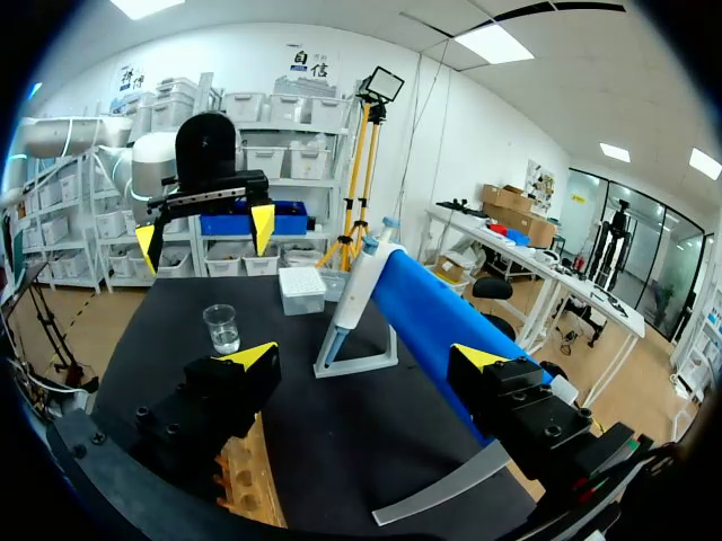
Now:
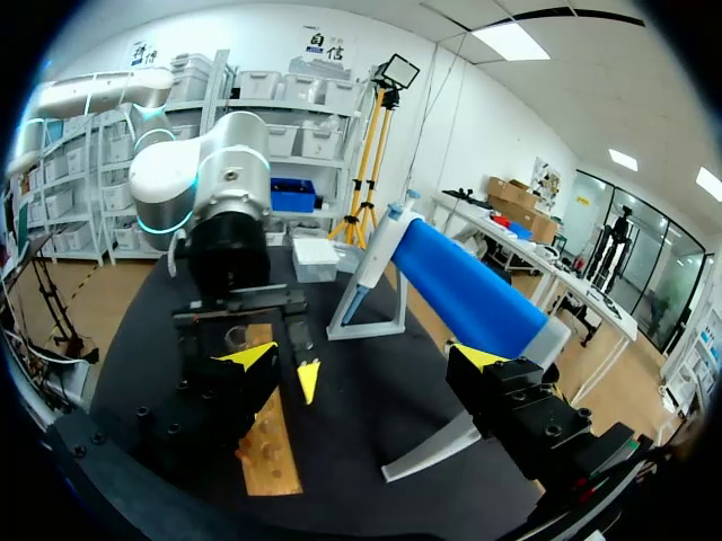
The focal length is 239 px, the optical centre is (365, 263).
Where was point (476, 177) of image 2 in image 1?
[470, 186]
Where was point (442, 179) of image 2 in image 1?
[436, 191]
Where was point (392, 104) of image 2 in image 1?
[378, 118]
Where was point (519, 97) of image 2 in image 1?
[506, 101]
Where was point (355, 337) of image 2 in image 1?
[344, 373]
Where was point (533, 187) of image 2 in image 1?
[527, 191]
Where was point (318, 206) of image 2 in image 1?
[311, 228]
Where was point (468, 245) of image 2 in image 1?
[466, 256]
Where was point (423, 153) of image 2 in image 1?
[414, 166]
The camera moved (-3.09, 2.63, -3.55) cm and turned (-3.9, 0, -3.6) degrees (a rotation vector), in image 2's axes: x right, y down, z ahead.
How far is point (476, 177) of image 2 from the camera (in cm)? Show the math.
Same point in image 1: (470, 186)
Lens distortion: too large to triangulate
Depth ≈ 284.9 cm
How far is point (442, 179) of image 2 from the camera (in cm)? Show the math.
Same point in image 1: (436, 191)
Lens distortion: too large to triangulate
Depth ≈ 271.1 cm
